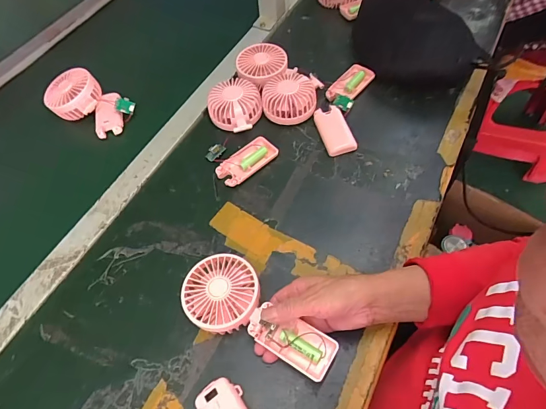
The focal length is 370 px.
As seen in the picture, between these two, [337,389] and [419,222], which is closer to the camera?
[337,389]

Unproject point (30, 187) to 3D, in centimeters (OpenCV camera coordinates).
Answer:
(-54.6, -3.8, 82.5)

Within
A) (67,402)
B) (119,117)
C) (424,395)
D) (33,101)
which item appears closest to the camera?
(424,395)

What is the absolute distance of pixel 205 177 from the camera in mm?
558

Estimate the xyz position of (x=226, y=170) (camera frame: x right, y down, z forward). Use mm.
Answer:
(-70, -51, 548)

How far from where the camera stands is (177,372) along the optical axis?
0.413 metres

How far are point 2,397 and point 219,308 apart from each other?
0.854 ft

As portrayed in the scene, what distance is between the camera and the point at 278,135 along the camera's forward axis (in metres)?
0.596

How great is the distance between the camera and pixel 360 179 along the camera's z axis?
0.535 meters

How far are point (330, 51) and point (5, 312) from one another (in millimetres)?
646

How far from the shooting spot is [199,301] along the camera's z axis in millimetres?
410

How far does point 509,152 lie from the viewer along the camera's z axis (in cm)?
123.7

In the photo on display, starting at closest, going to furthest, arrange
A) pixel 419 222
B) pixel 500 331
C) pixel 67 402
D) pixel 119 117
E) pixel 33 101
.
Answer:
pixel 500 331 < pixel 67 402 < pixel 419 222 < pixel 119 117 < pixel 33 101

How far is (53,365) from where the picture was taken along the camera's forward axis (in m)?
0.423

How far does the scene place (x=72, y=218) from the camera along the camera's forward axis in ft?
2.964

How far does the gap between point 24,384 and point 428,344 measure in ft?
1.484

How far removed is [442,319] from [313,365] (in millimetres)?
146

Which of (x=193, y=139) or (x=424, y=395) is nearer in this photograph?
(x=424, y=395)

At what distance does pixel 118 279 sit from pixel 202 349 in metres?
0.150

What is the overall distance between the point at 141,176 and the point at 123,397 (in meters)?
0.301

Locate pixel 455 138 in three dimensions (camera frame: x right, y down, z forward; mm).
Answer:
(279, -101, 561)

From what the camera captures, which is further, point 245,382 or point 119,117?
point 119,117

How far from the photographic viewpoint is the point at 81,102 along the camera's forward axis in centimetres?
59.7
